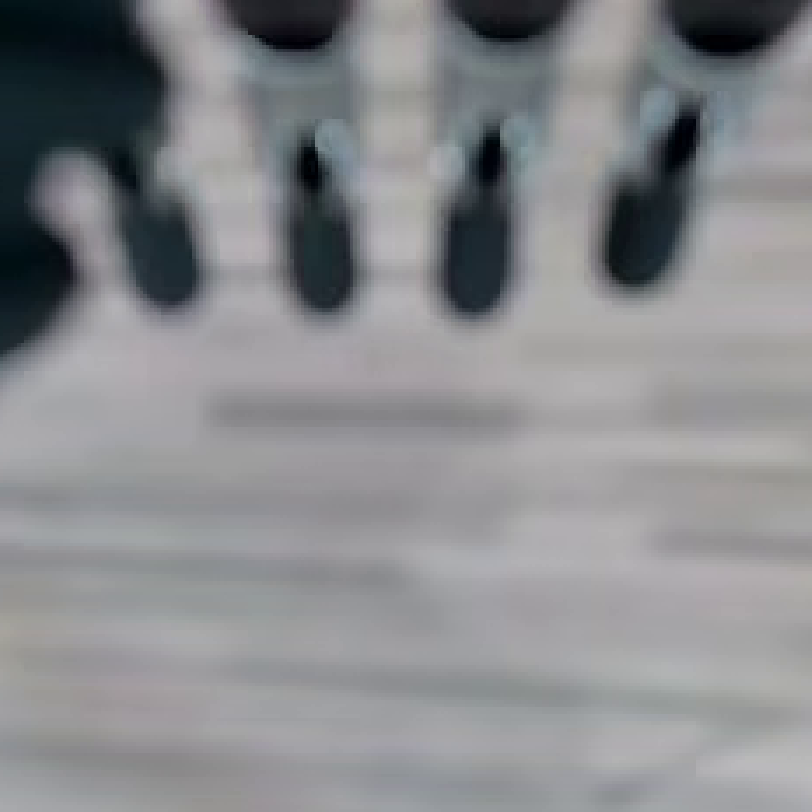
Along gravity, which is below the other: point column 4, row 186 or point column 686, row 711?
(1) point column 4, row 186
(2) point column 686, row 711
2
